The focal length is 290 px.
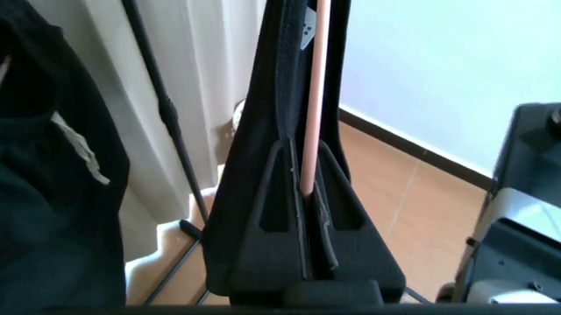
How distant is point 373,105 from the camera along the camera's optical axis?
1.536 meters

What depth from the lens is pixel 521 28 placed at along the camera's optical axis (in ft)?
3.158

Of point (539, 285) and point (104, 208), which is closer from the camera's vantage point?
point (539, 285)

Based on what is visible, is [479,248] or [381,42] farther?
[381,42]

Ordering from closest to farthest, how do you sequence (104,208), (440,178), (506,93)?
1. (104,208)
2. (506,93)
3. (440,178)

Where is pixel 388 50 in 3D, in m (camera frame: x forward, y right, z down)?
(1.295, 0.504, -0.491)

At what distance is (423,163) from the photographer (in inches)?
60.63

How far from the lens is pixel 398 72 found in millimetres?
1335

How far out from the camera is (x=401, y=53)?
4.169 feet

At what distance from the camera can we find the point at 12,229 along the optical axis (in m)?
0.269

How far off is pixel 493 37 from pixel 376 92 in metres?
0.537

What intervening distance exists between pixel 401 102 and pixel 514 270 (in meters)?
1.218

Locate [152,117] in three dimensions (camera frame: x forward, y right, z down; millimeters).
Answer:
(791, -352, -112)

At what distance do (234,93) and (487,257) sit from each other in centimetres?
96.6

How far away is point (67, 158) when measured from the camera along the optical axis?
1.249ft

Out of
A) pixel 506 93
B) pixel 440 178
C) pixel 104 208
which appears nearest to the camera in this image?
pixel 104 208

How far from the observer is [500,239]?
0.343 m

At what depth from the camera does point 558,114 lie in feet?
1.337

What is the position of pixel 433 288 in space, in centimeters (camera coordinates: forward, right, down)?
(114.9, 63.1, 53.4)

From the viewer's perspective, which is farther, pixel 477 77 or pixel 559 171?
pixel 477 77

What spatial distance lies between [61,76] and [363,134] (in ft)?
4.951

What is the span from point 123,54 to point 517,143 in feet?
2.476

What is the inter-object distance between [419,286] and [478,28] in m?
1.023
